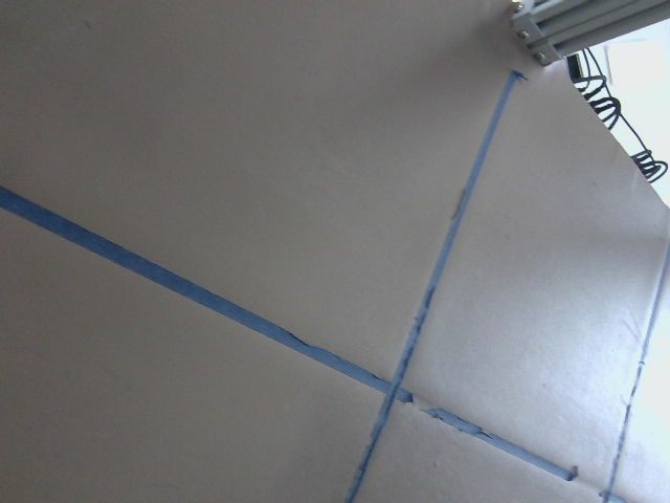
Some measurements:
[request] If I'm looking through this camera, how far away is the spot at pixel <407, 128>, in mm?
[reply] 425 mm, roughly.
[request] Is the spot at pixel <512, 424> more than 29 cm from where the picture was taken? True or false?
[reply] true
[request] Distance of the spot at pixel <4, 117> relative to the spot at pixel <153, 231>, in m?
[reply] Approximately 0.097 m.
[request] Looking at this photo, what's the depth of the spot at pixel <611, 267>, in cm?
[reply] The depth is 62.7 cm.
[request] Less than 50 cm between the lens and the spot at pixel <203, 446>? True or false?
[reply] true
